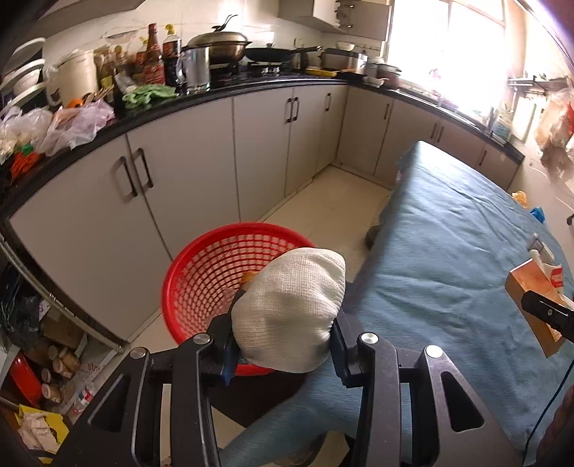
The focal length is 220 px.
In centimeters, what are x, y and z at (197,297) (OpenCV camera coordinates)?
(-13.1, 8.6, 29.9)

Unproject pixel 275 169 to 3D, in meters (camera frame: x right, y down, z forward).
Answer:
(-0.052, -0.357, 1.097)

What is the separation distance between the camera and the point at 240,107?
2.241ft

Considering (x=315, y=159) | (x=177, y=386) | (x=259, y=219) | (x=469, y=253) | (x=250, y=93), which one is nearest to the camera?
(x=177, y=386)

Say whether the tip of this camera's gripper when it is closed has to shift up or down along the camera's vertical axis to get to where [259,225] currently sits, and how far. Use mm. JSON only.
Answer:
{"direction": "up", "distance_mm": 55}

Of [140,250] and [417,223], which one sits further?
[140,250]

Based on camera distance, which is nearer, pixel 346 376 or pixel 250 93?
pixel 346 376

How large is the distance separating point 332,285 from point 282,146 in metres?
1.066

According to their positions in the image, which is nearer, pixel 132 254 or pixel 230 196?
pixel 132 254

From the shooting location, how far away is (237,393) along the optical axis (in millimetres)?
294

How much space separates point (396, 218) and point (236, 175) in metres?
0.748

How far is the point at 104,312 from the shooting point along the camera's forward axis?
53.9cm

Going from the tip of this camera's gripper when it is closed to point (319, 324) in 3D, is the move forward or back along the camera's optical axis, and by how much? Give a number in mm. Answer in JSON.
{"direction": "back", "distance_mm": 46}

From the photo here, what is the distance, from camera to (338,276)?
101 millimetres

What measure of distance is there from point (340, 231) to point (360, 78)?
1216 mm

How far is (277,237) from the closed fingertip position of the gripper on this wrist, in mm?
189

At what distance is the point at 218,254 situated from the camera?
0.315 meters

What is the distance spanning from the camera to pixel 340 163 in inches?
69.79

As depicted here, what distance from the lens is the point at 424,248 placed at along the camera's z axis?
0.694ft

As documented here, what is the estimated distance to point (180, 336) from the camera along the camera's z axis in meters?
0.191

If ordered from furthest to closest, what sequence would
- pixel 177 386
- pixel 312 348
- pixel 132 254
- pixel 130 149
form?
pixel 132 254, pixel 130 149, pixel 312 348, pixel 177 386

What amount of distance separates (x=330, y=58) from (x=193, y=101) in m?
1.317

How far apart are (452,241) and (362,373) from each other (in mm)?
253

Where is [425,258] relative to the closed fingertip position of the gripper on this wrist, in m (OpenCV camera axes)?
(0.150, -0.014, 0.071)

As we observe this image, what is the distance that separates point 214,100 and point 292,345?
0.728 m

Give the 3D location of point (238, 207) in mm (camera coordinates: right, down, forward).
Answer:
(-218, -143, 991)

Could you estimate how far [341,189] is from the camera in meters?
1.570
